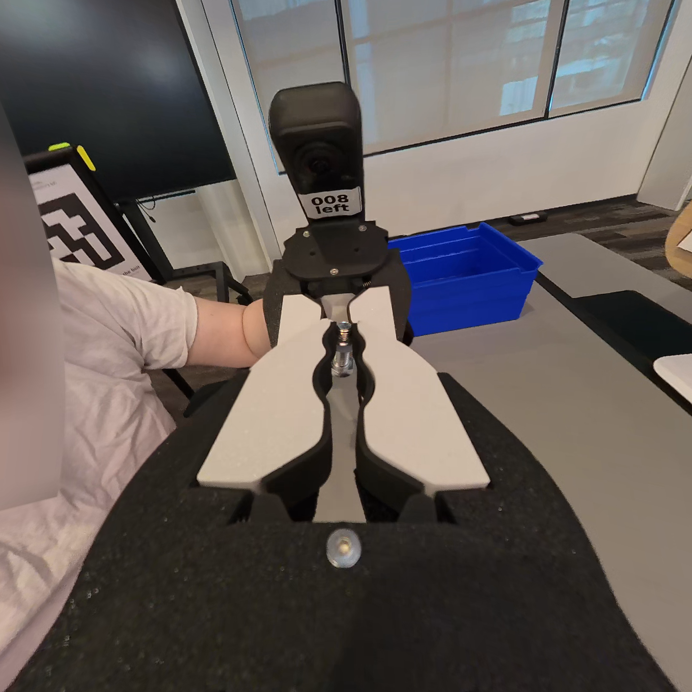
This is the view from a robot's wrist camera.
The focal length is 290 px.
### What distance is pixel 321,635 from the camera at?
It's 4.0 cm away.

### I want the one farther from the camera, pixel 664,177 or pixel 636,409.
Pixel 664,177 lies farther out.

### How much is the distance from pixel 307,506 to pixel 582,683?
Roughly 30.4 cm.

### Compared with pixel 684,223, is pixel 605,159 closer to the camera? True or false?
false

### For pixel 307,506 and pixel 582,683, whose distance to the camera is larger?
Pixel 307,506 lies farther out.

